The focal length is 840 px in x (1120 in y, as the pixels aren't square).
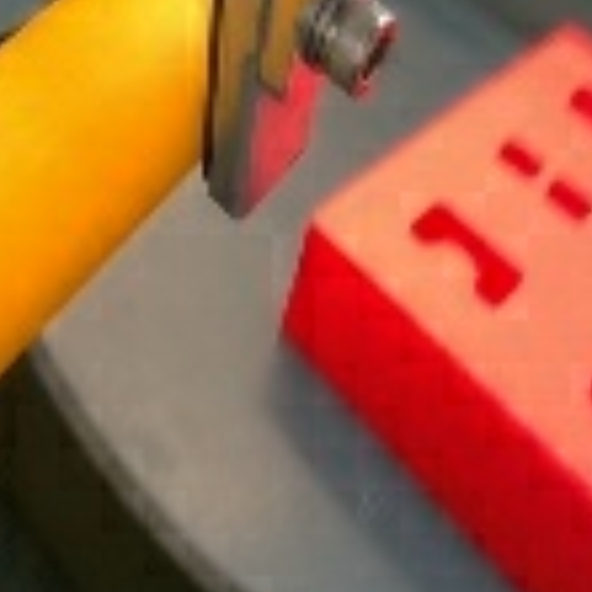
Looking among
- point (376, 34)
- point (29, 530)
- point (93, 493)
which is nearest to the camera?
point (376, 34)

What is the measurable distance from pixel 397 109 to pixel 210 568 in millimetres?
314

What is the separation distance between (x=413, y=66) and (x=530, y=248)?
18.8cm

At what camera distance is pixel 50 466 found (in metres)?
0.256

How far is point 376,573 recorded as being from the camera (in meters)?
0.317

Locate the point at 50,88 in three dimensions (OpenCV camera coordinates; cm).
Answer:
(-3.4, -2.2, 11.3)

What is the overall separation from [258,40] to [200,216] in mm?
289

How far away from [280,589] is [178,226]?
144 millimetres

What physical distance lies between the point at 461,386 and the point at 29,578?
0.524 feet

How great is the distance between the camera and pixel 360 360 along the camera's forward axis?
0.344 meters

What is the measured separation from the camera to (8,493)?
27.8 centimetres

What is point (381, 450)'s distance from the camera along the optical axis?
0.350 m

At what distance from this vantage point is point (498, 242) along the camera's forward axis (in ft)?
1.183

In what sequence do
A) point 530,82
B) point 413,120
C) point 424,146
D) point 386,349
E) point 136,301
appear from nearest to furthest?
point 386,349 → point 136,301 → point 424,146 → point 530,82 → point 413,120

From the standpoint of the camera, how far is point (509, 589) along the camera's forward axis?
1.082 feet

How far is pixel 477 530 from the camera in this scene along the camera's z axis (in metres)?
0.334

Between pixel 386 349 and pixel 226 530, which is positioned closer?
pixel 226 530

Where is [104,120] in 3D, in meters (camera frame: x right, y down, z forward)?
(-0.027, -0.019, 0.116)

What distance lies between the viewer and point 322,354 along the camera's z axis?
357 millimetres

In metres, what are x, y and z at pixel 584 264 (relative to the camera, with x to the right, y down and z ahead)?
(0.115, -0.011, 0.369)

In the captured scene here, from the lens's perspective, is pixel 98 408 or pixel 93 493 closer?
pixel 93 493

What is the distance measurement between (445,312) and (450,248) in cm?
3.0

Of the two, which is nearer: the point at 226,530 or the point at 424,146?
the point at 226,530
